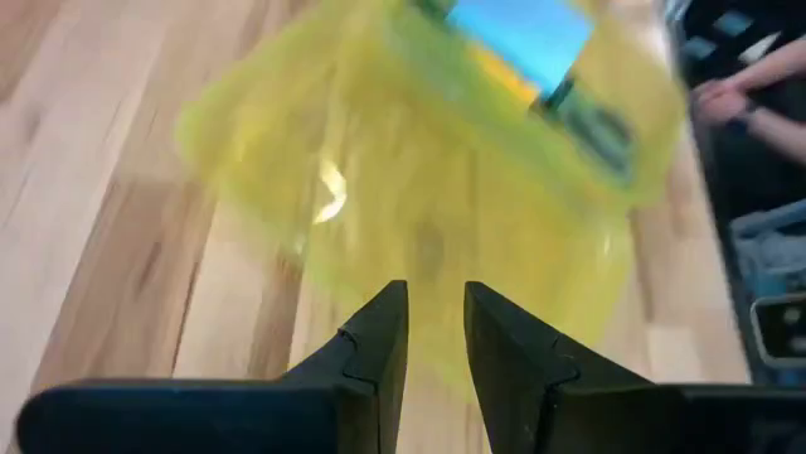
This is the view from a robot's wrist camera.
### Determine the lateral and vertical displacement of the end effector required to align it with the lid near (x=377, y=164) in the gripper's own frame. (in cm) Roughly is fine.
3 to the left; 1 up

### I need the approach-axis distance from the fingertips to the lid near (x=377, y=164). (in cm) Roughly is fine. Digits only.
13

